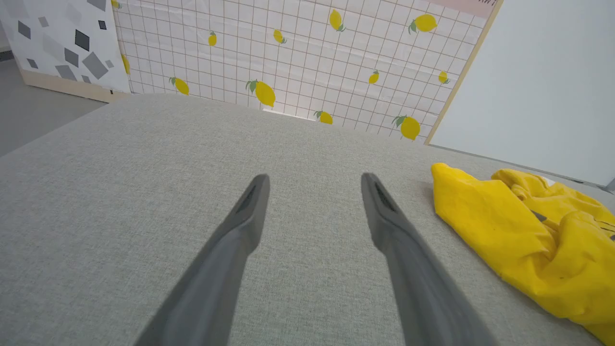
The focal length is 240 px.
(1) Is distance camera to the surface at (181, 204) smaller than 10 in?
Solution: Yes.
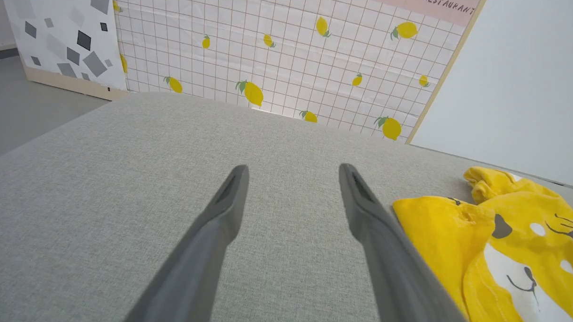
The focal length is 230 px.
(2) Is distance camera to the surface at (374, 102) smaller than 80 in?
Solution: Yes.
